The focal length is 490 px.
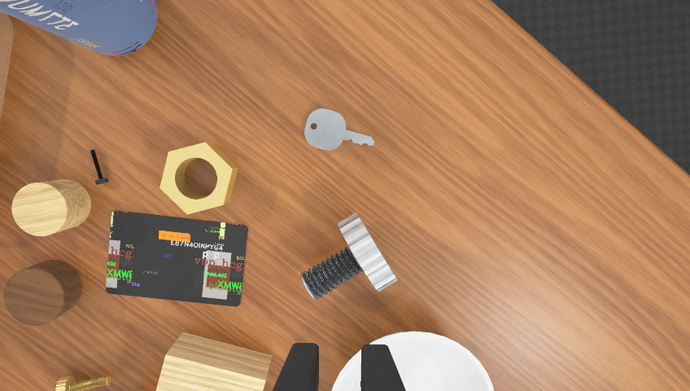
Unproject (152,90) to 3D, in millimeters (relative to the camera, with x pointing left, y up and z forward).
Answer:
(119, 65, 306)

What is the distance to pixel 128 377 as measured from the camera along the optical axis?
12.71 inches

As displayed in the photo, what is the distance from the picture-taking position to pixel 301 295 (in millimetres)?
322

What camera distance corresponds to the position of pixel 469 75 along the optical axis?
1.027 ft

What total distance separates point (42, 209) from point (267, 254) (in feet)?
0.431

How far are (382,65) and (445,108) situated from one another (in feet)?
0.160

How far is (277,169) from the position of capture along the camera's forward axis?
0.314 m

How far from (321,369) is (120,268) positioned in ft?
0.478

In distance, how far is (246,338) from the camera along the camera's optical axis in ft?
1.062

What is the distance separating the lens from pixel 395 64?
12.23 inches

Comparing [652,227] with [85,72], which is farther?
[652,227]

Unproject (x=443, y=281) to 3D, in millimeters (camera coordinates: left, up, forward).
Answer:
(-65, -57, 325)

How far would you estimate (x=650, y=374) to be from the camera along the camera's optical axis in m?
0.338

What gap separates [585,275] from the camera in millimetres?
329

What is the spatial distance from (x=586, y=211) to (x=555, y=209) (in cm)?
2.1

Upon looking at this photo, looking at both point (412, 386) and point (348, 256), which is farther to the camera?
point (412, 386)

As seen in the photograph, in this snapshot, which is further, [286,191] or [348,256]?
[286,191]
